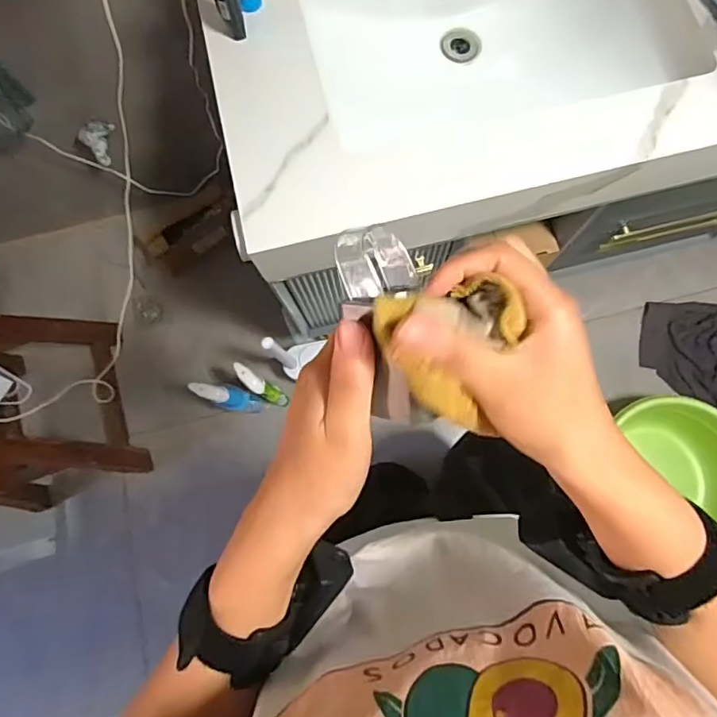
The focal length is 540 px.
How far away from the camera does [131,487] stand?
149.9cm

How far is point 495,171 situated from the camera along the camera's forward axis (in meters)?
0.747

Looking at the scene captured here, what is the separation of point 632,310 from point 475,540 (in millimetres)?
1460

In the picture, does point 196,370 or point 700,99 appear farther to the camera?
point 196,370

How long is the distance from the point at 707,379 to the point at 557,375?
1.508 meters

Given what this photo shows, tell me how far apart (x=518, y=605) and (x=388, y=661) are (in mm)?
77

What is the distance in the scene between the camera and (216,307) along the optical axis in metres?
1.537

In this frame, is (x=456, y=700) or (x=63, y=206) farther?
(x=63, y=206)

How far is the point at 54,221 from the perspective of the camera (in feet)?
4.896

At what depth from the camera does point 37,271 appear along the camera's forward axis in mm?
1508

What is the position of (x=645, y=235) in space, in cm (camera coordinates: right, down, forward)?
(58.4, -25.4, 105.2)

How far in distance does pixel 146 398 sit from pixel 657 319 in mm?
1449

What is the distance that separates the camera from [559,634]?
0.274 metres

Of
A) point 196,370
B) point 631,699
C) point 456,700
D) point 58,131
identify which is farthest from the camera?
point 196,370

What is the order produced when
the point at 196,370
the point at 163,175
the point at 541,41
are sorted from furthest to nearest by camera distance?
the point at 196,370 > the point at 163,175 > the point at 541,41

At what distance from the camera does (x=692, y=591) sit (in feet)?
0.879

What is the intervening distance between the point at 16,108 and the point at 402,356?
116.2cm

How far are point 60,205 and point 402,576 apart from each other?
147.1 cm

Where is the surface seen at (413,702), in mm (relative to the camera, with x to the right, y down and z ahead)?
(24, 144, 249)

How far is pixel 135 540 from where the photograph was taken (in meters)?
1.498

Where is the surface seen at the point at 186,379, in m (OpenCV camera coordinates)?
(-0.482, 0.047, 1.543)

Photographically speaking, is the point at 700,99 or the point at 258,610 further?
the point at 700,99

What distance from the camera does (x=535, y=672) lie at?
257mm
